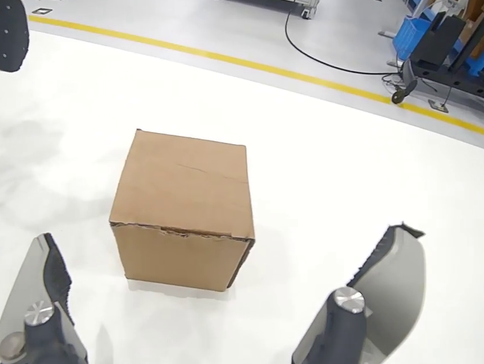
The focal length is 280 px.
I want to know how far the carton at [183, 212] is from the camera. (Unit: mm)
Approximately 164 mm
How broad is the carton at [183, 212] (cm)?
Approximately 8.3 cm
